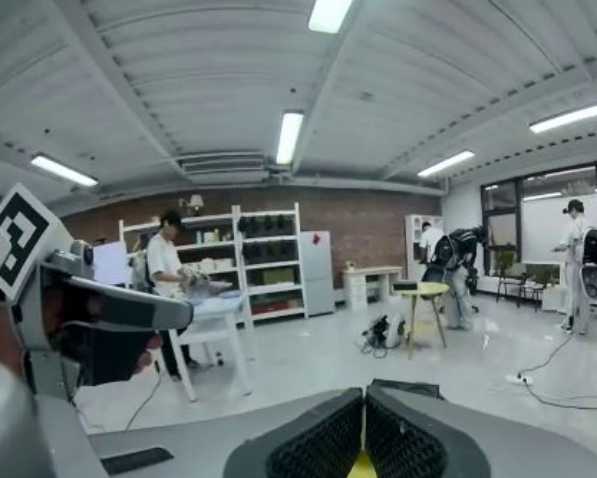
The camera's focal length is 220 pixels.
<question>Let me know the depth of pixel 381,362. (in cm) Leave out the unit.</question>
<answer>179</answer>
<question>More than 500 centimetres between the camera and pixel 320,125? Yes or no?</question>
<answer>no</answer>
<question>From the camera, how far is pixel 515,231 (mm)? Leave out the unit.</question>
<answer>3026</answer>
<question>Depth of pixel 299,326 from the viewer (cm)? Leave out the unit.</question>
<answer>334</answer>
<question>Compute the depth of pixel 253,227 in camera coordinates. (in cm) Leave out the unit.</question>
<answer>374</answer>
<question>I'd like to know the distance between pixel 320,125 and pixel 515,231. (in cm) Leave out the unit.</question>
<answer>422</answer>
